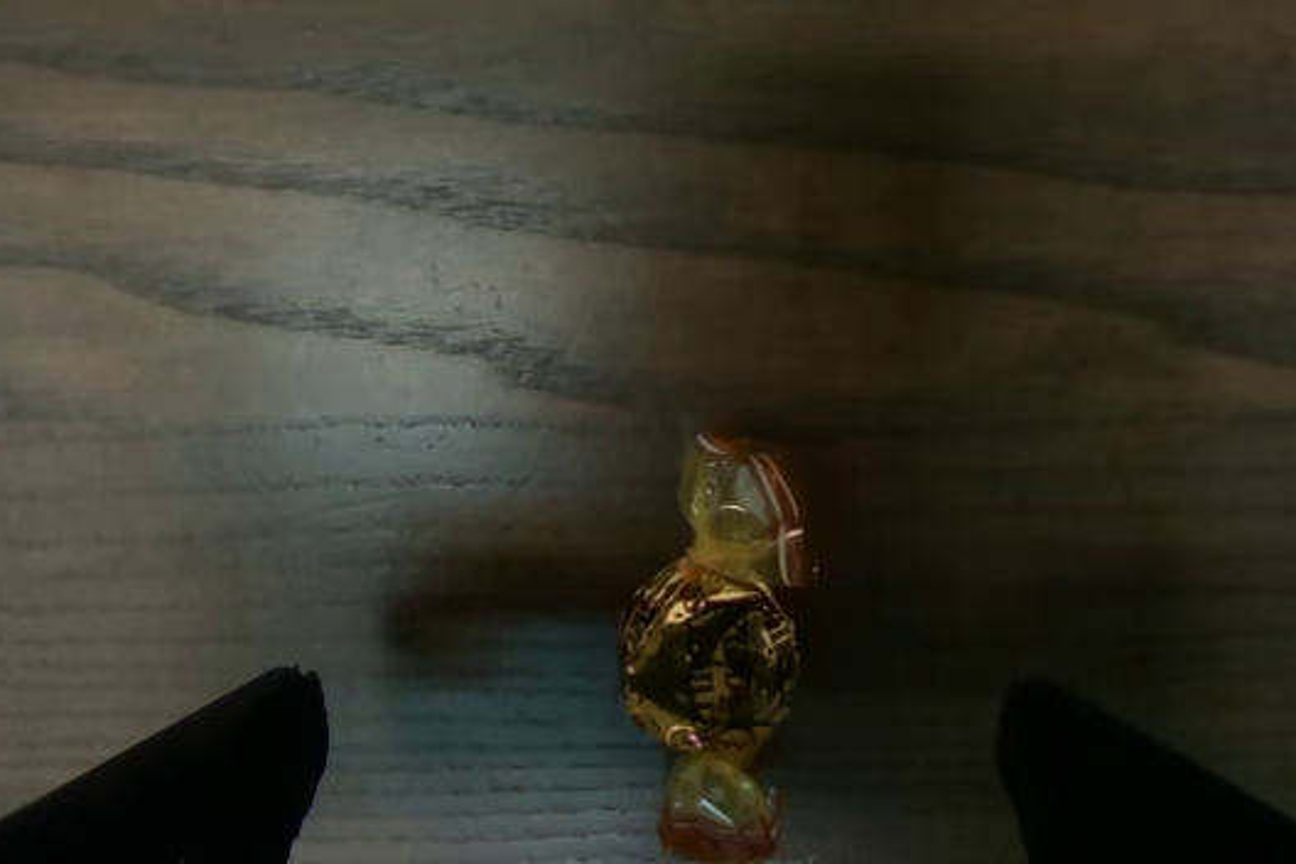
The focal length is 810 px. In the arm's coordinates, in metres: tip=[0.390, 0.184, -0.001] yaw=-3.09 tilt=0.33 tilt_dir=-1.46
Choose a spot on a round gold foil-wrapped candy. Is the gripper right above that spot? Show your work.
Round gold foil-wrapped candy: pixel (713, 663)
Spot straight below the gripper: (672, 676)
Error right in the picture ≈ 0.004 m
Error up in the picture ≈ 0.003 m
Picture right, in the arm's axes = (cos(yaw), sin(yaw)) = (cos(-3.09), sin(-3.09)) = (-0.999, -0.052)
Picture up, in the arm's axes = (-sin(yaw), cos(yaw)) = (0.052, -0.999)
Move = error right × picture right + error up × picture up = 0.004 × (-0.999, -0.052) + 0.003 × (0.052, -0.999) = (-0.004, -0.003) m
New position = tip + move = (0.390, 0.184) + (-0.004, -0.003) = (0.386, 0.181) m
Distance to move = √((-0.004)² + (-0.003)²) = 0.005 m
Lined up (within 0.02 m)? 0.005 < 0.02, so yes
